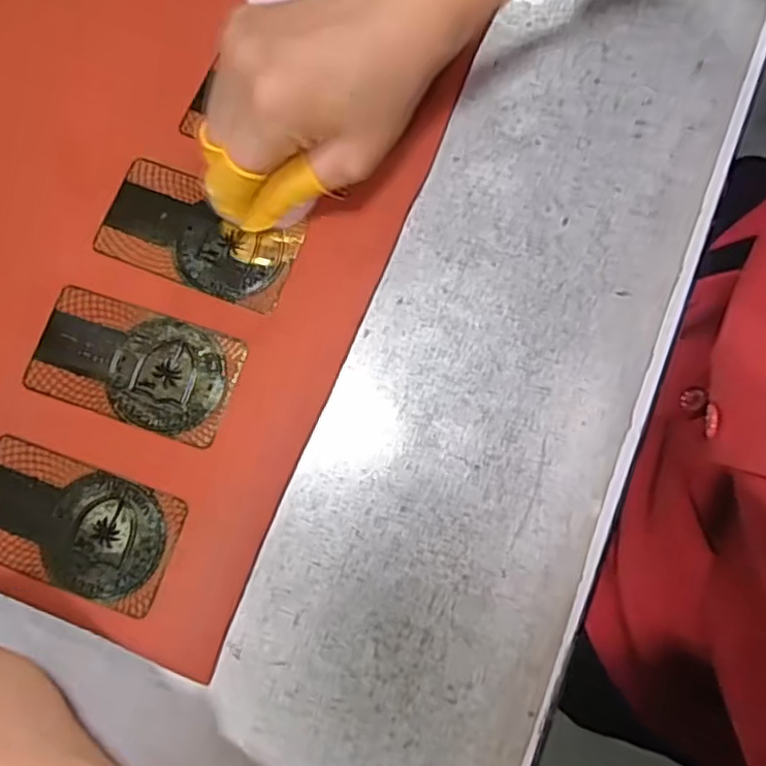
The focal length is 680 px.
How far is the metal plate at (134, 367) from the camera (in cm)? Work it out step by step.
Edge pixels: (42, 331), (230, 396)
Actual span: about 8.4 cm
Span in the image = sqrt((230 - 42)^2 + (396 - 331)^2) = 199 px
Depth = focal length * actual span / span in the image = 680 * 8.4 / 199 = 28.7 cm
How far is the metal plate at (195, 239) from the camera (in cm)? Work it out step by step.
Edge pixels: (113, 201), (290, 270)
Actual span: about 8.4 cm
Span in the image = sqrt((290 - 113)^2 + (270 - 201)^2) = 190 px
Depth = focal length * actual span / span in the image = 680 * 8.4 / 190 = 30.1 cm
